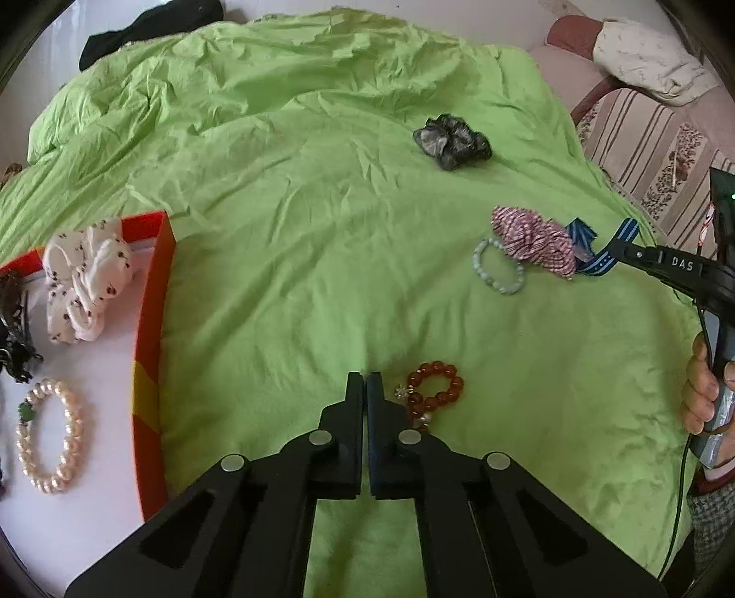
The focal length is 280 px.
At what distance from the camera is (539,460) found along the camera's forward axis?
120 millimetres

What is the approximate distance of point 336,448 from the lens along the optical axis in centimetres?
7.8

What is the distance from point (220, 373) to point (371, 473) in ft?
0.296

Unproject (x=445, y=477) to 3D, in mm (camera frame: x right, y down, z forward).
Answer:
(21, 44, 62)

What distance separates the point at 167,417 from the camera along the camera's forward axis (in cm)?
10.3

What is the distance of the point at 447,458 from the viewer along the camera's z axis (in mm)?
70

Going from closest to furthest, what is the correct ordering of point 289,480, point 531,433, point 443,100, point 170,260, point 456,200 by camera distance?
point 289,480 < point 531,433 < point 170,260 < point 456,200 < point 443,100

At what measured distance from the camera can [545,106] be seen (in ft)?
1.052

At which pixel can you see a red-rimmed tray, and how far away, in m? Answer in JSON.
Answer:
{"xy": [152, 322], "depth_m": 0.118}

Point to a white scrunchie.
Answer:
[87,281]

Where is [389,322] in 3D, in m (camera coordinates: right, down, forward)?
(0.013, 0.008, 0.154)

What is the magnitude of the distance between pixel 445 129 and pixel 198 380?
0.363 meters

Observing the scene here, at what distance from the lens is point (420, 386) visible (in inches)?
5.57

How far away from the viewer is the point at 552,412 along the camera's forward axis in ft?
0.457

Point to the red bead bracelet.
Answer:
(437, 389)

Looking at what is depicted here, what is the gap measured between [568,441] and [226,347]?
0.677 feet

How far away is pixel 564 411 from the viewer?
0.461ft

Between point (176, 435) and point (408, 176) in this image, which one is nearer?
point (176, 435)

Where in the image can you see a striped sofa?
(653, 152)

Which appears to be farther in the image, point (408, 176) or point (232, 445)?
point (408, 176)

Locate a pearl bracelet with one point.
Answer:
[51,437]

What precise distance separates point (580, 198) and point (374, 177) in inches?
13.01
